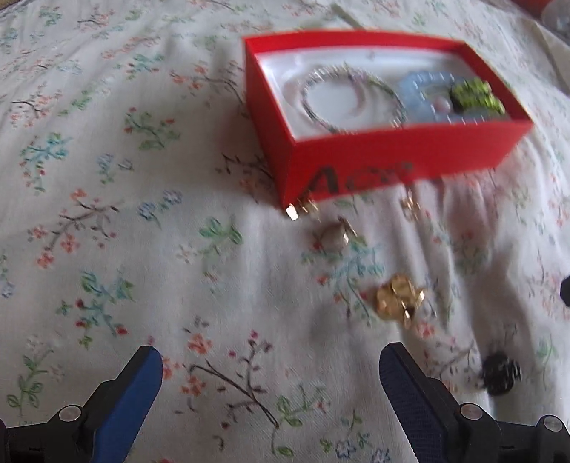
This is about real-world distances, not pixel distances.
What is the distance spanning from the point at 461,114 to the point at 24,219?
287mm

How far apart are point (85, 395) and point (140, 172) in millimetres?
128

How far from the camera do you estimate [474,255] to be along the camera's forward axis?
0.174 m

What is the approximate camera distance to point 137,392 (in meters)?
0.080

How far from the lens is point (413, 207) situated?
18.7 centimetres

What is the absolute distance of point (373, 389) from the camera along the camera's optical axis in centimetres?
13.2

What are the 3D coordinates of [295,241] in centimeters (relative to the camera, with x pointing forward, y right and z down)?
(16.7, 0.6, 0.6)

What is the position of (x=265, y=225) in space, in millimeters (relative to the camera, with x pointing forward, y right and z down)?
(169, -10, -3)

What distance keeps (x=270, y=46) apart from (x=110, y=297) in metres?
0.171

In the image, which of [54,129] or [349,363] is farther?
[54,129]

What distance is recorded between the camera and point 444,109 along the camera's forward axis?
169mm

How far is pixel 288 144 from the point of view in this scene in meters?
0.131

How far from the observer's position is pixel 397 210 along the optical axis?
18.4 cm

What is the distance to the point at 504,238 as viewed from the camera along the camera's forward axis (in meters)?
0.175

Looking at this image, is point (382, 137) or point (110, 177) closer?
point (382, 137)

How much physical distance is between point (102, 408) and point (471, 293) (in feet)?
0.630

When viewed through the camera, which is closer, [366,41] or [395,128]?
[395,128]

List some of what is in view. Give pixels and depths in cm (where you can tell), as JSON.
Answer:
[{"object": "beaded bangle", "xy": [351, 99]}, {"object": "red box", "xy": [399, 166], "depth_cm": 17.0}]
